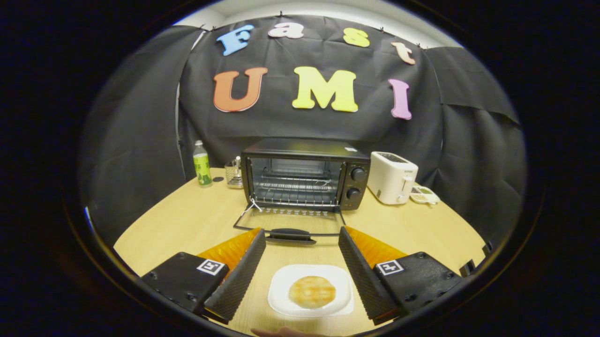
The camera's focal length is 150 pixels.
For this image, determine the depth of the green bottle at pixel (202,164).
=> 48.4 cm.
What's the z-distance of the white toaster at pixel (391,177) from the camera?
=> 44.0 cm.
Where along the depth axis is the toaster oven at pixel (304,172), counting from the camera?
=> 60.7 cm.
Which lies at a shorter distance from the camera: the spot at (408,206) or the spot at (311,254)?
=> The spot at (311,254).
